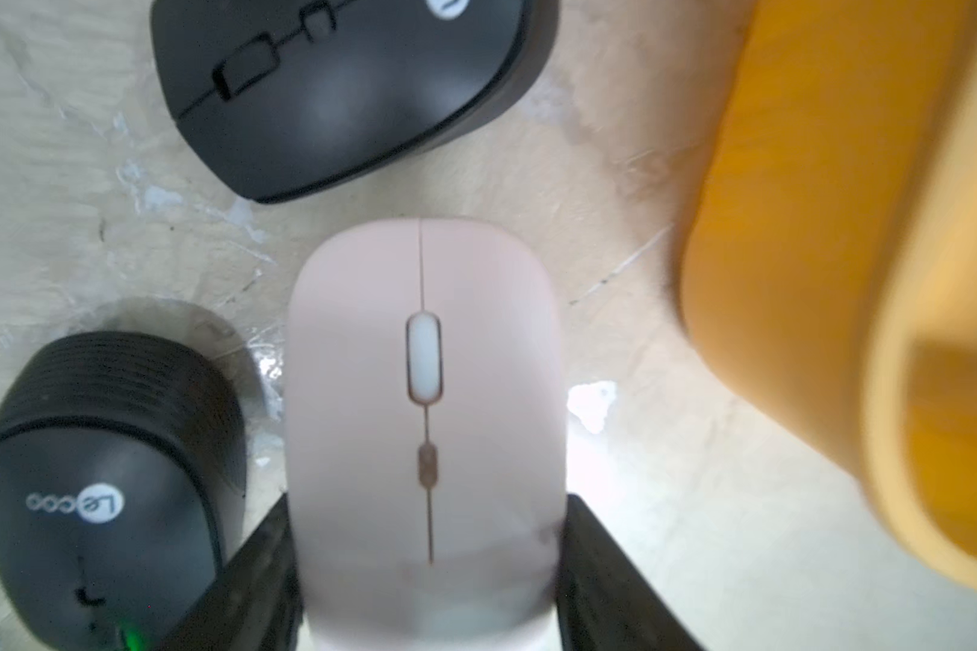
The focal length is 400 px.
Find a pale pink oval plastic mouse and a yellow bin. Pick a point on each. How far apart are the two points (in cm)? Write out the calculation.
Pale pink oval plastic mouse: pixel (427, 491), depth ≈ 7.3 cm
Yellow bin: pixel (857, 290), depth ≈ 6.6 cm
Difference across the image ≈ 7.8 cm
Depth difference = 7.3 − 6.6 = 0.7 cm
Straight-line distance = √(difference across the image² + depth difference²) = √(7.8² + 0.7²) = 7.8 cm
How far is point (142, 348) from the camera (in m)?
0.103
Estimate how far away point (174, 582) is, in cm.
10.2
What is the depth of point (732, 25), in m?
0.118
